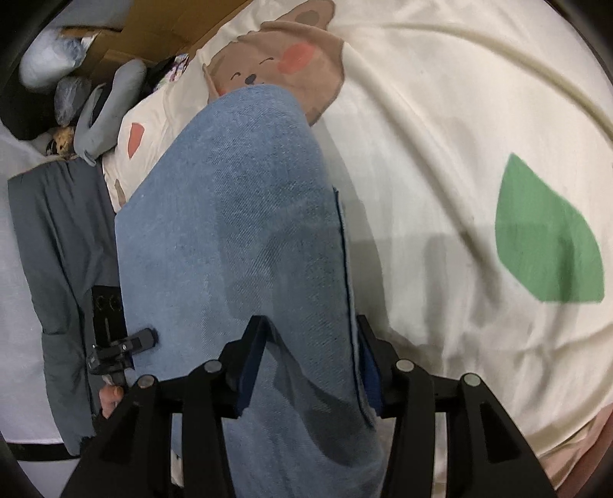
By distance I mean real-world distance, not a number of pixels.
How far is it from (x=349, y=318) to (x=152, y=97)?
407 millimetres

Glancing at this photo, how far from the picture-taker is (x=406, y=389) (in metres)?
0.064

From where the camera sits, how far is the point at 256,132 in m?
0.098

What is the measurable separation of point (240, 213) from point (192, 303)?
0.239ft

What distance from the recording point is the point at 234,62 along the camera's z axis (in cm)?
14.7

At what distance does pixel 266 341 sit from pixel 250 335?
16mm

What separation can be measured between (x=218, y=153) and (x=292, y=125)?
0.043 meters

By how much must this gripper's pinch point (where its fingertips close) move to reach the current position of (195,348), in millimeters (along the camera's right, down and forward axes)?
(-79, 27, 13)

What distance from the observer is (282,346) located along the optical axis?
4.21 inches

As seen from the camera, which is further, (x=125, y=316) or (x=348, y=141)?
(x=125, y=316)

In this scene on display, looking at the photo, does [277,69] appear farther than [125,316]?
No

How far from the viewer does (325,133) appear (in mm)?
102

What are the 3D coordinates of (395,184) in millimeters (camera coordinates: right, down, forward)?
(39, -33, 95)

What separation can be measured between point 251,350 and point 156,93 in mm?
393

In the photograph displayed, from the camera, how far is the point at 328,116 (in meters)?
0.099

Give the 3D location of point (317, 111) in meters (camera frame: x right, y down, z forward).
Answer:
(0.005, -0.073, 0.102)

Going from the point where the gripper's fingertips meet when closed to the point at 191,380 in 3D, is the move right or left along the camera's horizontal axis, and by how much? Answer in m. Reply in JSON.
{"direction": "left", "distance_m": 0.041}

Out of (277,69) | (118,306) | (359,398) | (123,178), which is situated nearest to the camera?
(359,398)

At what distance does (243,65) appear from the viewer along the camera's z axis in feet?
0.459

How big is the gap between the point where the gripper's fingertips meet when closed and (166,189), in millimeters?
129

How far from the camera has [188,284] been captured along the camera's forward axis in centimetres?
13.8

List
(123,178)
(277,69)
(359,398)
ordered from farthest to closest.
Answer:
1. (123,178)
2. (277,69)
3. (359,398)

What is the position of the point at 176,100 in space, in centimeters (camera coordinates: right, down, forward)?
(-16.8, -20.3, 21.7)

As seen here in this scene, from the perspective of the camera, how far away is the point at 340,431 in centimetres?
9.0

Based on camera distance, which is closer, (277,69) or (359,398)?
(359,398)

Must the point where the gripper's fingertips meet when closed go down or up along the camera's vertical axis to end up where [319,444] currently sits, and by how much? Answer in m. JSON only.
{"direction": "down", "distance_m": 0.063}
